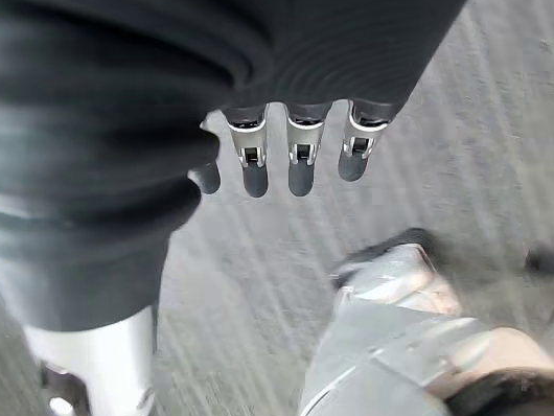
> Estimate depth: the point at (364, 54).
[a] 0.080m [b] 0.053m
a
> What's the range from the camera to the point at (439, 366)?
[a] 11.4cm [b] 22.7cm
b
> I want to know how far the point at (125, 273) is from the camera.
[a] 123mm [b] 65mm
b
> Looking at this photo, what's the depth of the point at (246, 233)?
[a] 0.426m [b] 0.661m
b
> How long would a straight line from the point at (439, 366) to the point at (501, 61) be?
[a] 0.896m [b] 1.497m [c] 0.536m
c
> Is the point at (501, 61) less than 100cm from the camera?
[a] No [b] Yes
b
